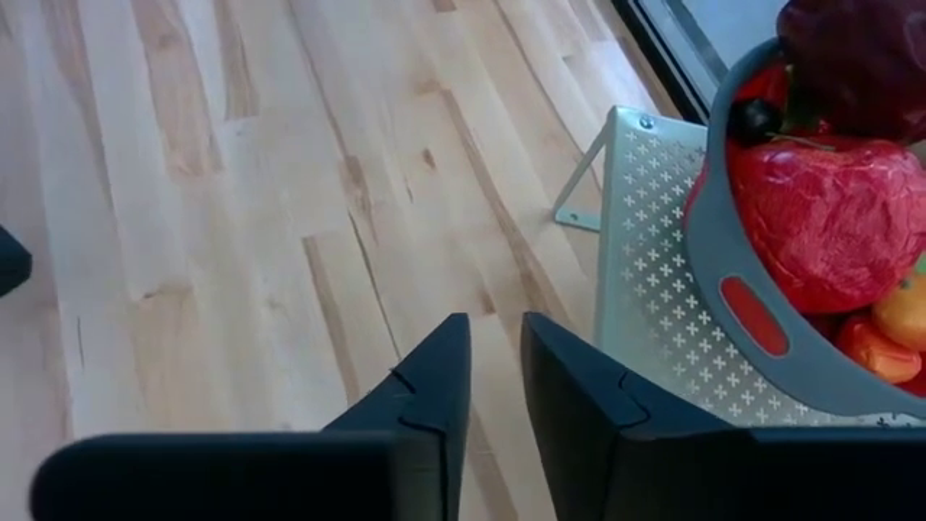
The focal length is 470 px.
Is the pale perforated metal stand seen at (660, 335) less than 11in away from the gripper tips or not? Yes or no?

Yes.

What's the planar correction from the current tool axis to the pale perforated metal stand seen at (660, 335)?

Right: 3.8in, down: 2.9in.

